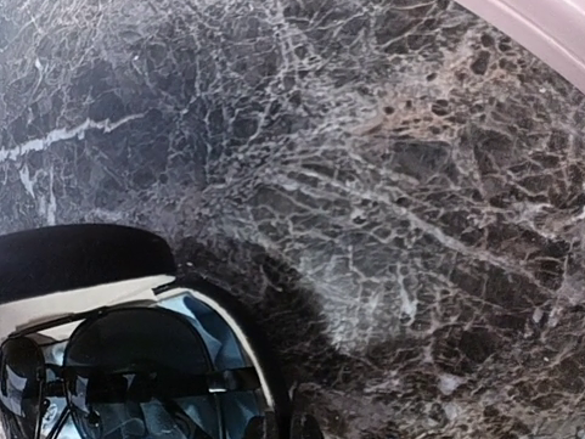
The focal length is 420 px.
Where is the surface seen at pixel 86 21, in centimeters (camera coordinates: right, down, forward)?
(-8.4, -8.2, 14.4)

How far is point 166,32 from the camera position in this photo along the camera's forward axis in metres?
0.12

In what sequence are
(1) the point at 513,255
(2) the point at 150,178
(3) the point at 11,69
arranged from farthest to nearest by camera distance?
(3) the point at 11,69, (2) the point at 150,178, (1) the point at 513,255

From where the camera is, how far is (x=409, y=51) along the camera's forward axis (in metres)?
0.09

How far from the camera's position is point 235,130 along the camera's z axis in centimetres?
11.2

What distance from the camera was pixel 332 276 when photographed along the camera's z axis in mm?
101

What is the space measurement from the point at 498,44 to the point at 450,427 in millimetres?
90

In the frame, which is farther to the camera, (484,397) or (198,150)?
(198,150)

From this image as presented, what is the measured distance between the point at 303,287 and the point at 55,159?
122mm

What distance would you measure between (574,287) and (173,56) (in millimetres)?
128

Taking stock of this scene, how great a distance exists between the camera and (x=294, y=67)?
0.337ft

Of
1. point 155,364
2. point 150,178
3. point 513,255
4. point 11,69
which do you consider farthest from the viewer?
point 11,69

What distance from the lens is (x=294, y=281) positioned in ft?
0.35

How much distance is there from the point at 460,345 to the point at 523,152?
0.148ft

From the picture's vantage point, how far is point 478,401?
3.34 inches

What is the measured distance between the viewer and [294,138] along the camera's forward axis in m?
0.10

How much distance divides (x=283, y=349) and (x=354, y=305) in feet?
0.08

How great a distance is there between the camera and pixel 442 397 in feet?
0.29

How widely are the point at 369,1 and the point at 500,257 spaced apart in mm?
68

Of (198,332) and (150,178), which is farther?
(150,178)

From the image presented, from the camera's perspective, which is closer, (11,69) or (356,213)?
(356,213)

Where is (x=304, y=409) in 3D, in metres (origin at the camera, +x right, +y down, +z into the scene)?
(0.004, 0.052, 0.106)

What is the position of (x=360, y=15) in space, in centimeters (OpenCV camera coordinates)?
(1.7, -5.0, 9.4)
